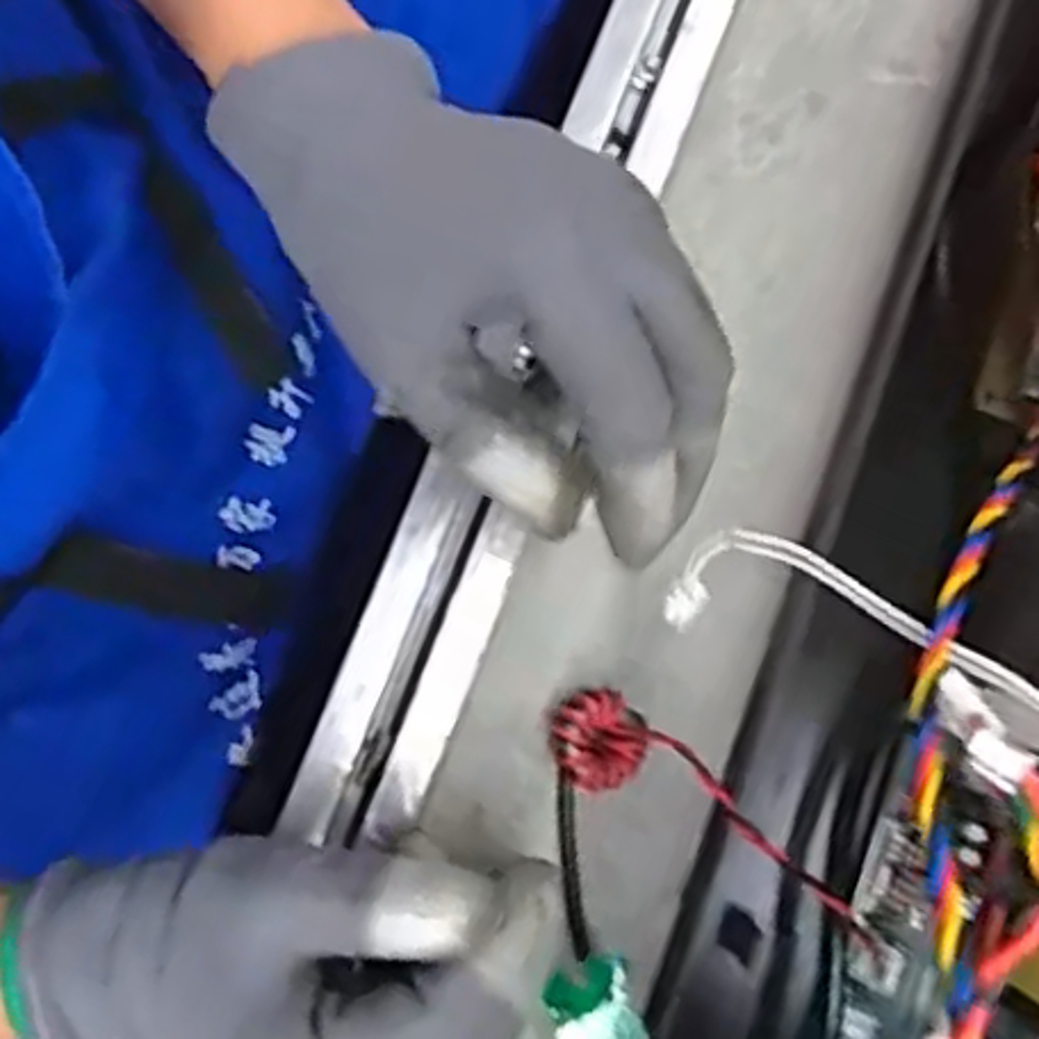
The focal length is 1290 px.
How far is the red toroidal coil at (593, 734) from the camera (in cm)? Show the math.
Edge pixels: (599, 687), (599, 793)
True size ≈ 3.2 cm
Size in the image = 793 - 687 = 106 px
Distance = focal length · true size / size in the image = 1290 · 3.2 / 106 = 38.9 cm
